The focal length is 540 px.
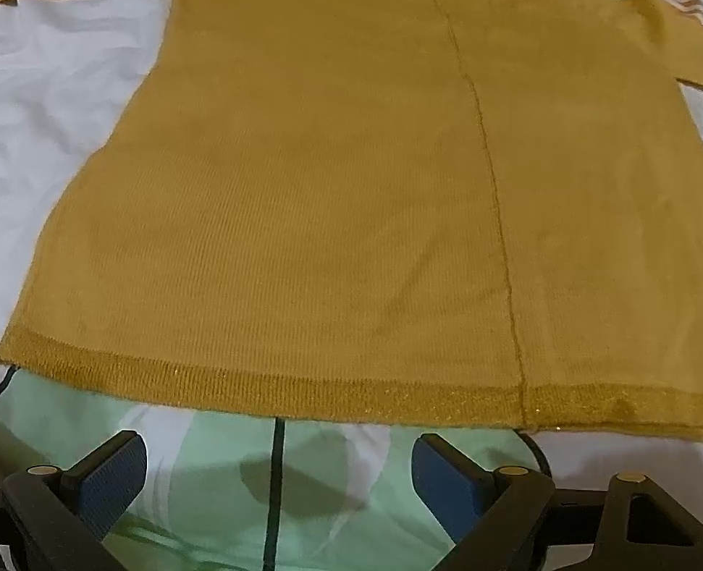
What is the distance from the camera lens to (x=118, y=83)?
278 mm

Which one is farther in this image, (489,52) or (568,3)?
(568,3)

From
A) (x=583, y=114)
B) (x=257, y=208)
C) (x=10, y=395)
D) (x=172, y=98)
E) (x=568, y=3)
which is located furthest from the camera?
(x=568, y=3)

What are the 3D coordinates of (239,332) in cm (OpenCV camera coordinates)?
(-4.1, 1.7, 19.6)

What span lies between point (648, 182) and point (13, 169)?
0.346 metres

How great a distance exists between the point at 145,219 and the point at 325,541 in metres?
0.149

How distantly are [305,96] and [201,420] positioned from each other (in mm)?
182

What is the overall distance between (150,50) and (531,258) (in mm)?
252

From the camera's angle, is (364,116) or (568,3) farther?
(568,3)

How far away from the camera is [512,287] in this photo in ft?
0.724

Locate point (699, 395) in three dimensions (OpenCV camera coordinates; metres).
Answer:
(0.157, 0.045, 0.202)

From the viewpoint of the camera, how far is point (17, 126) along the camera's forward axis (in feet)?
0.827

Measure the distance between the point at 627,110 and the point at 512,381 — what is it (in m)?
0.232

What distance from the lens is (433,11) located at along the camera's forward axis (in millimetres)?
359

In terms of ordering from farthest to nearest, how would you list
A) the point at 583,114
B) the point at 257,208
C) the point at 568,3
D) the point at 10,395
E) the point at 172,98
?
the point at 568,3
the point at 583,114
the point at 172,98
the point at 257,208
the point at 10,395

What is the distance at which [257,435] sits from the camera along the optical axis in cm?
17.7

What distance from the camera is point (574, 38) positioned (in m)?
0.365

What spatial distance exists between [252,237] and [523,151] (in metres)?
0.153

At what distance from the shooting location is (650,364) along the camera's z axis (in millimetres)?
207

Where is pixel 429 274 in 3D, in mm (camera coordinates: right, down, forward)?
(32, -5, 220)

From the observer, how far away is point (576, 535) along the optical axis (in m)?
0.090

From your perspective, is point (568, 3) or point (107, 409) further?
point (568, 3)

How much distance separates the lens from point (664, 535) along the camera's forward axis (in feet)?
0.252
